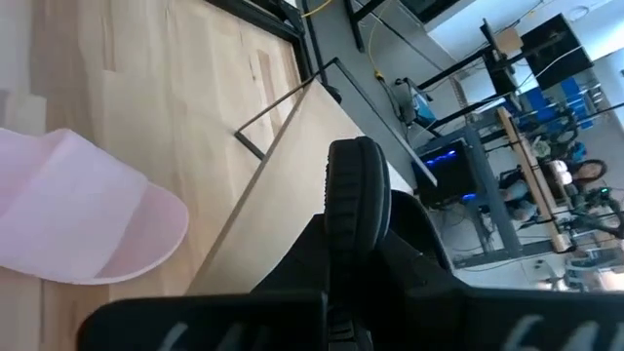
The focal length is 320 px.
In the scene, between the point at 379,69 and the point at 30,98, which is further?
the point at 379,69

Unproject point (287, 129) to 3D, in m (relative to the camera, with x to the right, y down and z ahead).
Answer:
(-0.027, -0.041, 0.276)

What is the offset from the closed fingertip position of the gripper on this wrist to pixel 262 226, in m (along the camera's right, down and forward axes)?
(-0.049, 0.016, 0.111)

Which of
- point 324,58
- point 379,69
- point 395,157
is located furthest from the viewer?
point 379,69

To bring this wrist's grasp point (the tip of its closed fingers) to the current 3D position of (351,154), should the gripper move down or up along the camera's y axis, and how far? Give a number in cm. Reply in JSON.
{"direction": "up", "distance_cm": 2.5}

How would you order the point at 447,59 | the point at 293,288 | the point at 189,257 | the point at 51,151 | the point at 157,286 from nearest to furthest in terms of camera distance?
the point at 293,288, the point at 51,151, the point at 157,286, the point at 189,257, the point at 447,59

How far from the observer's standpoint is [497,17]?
13.157 feet

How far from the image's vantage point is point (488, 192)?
8.829 ft

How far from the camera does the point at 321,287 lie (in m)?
0.061

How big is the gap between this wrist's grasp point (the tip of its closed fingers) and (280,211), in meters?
0.134

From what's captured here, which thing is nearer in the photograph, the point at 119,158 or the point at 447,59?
the point at 119,158

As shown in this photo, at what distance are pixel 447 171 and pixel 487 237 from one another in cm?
71.8

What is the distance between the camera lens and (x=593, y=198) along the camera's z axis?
307.4 centimetres

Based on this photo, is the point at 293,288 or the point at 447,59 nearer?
the point at 293,288

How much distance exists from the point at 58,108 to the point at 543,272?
15.630ft

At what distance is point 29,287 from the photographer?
22.9 cm

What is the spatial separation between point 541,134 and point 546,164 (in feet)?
1.299

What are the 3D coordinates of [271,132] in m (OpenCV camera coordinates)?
(-0.071, -0.067, 0.480)

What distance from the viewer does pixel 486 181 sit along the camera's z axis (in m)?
2.699

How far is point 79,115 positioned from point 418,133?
3.424 m

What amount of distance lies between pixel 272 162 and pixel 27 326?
0.681 ft

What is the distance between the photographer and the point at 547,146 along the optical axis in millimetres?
2861

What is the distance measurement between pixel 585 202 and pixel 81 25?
13.140ft

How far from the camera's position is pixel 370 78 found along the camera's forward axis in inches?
122.92

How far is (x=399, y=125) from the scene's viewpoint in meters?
3.218

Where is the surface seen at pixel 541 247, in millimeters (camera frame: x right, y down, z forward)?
(1959, 622, 2759)

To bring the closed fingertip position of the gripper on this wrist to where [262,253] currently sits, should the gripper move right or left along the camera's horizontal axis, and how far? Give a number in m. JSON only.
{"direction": "left", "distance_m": 0.048}
